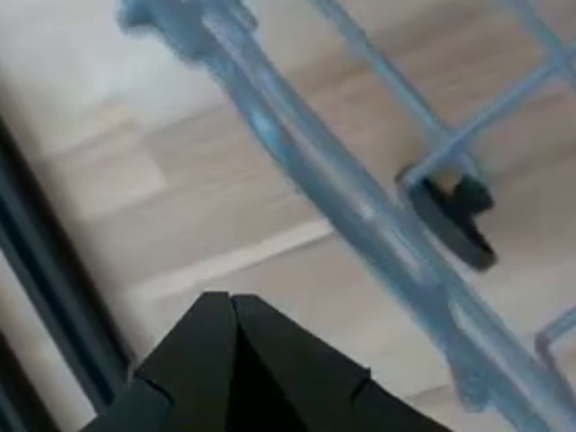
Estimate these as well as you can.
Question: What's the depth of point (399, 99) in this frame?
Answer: I'd estimate 258 millimeters.

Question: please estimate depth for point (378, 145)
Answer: The camera is 263 millimeters from point (378, 145).

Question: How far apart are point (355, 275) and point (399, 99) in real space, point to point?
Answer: roughly 71 millimeters

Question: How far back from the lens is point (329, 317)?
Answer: The camera is 286 millimeters from point (329, 317).

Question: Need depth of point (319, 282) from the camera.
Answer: Roughly 281 millimeters from the viewpoint.

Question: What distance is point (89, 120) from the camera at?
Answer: Looks like 265 millimeters.

